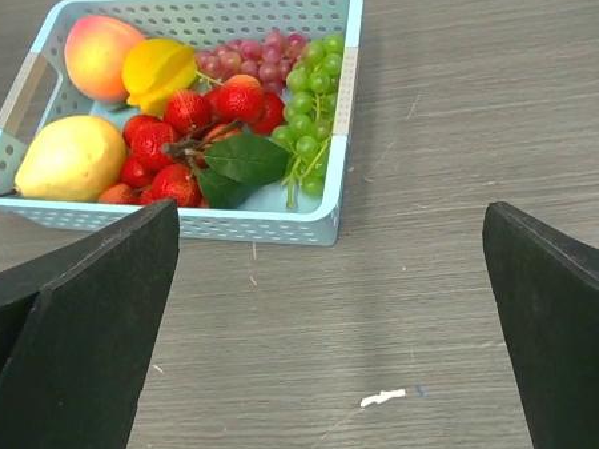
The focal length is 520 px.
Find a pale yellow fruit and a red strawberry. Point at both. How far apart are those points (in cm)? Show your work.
Pale yellow fruit: at (75, 156), depth ≈ 41.7 cm
Red strawberry: at (149, 143), depth ≈ 40.4 cm
Offset across the image ≈ 6.6 cm
Depth offset = 41.7 − 40.4 = 1.3 cm
Distance = √(offset across the image² + depth offset²) = √(6.6² + 1.3²) = 6.7 cm
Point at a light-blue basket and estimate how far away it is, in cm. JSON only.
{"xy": [202, 19], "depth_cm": 48.7}
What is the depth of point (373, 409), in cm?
35.8
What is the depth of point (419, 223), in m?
0.415
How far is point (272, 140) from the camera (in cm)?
44.0
